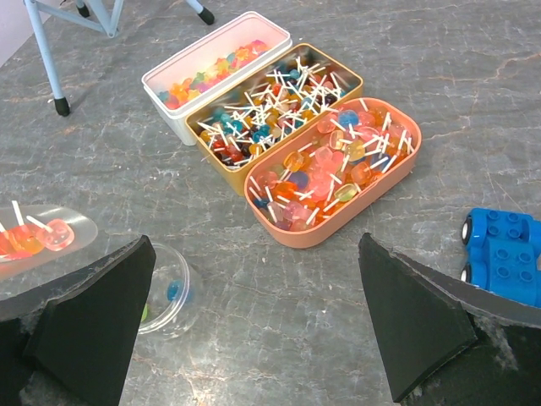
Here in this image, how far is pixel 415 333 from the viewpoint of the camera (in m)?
0.098

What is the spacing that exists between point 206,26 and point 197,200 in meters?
0.352

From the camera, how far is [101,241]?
0.426 metres

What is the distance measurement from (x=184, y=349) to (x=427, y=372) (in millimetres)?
298

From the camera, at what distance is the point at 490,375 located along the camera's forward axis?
6.6cm

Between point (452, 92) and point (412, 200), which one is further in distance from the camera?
point (452, 92)

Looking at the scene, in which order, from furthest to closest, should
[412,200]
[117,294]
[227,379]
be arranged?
[412,200] > [227,379] > [117,294]

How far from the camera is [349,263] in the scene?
36.2cm

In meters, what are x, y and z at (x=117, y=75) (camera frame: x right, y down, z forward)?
(-0.252, -0.210, 0.592)

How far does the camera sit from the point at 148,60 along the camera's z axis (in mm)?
599

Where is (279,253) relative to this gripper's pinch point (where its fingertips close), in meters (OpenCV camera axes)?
(0.015, 0.035, 0.231)

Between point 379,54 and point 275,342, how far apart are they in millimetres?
403

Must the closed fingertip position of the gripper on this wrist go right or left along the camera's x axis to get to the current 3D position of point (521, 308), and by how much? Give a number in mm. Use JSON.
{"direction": "right", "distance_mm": 60}

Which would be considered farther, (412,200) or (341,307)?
(412,200)

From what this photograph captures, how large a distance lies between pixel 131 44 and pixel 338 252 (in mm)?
527

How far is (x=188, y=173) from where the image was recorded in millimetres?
456

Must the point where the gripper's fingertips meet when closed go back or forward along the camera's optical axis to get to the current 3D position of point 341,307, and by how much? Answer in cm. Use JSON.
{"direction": "forward", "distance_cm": 19.2}

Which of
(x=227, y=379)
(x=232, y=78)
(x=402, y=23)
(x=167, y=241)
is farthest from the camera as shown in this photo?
(x=402, y=23)

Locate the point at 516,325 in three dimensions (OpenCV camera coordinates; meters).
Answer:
(0.041, 0.020, 0.061)

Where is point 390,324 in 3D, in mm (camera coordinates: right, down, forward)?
(38, 38, 116)

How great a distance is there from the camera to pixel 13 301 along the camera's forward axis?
0.082 meters

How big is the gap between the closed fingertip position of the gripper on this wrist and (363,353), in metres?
0.220

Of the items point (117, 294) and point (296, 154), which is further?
point (296, 154)

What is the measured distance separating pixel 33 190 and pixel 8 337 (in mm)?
512

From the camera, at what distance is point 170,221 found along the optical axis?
42.4cm

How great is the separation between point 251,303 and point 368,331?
0.367 ft

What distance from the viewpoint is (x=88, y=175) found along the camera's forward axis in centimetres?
48.6
